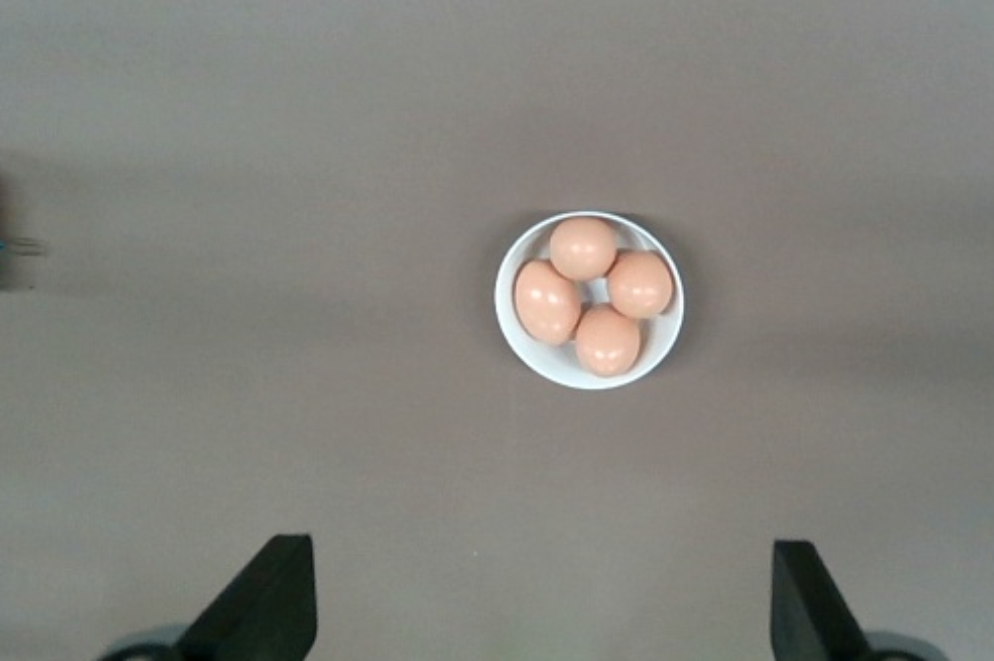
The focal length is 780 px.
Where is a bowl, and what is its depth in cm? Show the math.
Pixel: (525, 355)
Endpoints: (494, 301), (684, 301)
Size in the image = 684 - 494 = 190 px
True size ≈ 12.1 cm
Depth = focal length · true size / size in the image = 780 · 12.1 / 190 = 49.7 cm
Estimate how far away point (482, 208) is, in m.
0.53
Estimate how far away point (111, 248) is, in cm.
55.9
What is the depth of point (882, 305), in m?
0.52
